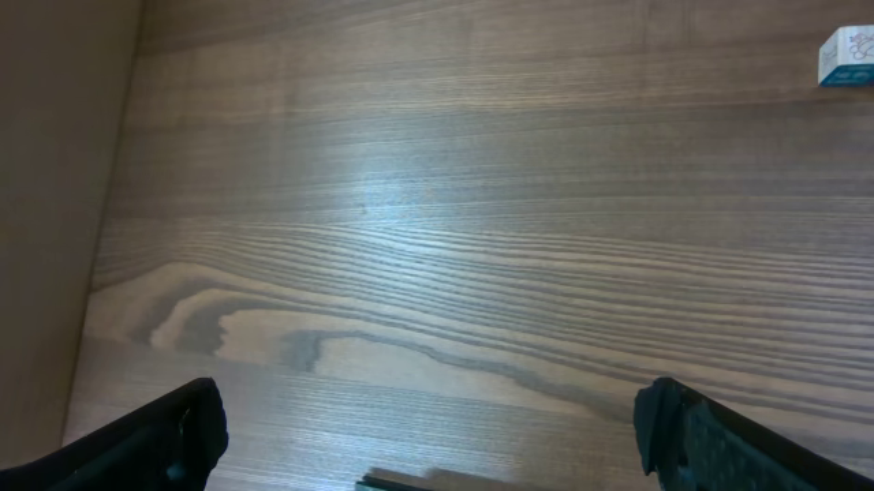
In the pointing direction, the distance still to close between the jaws and the white cube located at (848, 48) is 28.4 cm.
The lateral offset of the white cube located at (848, 48) from the gripper fingertips is 30.1 cm right.
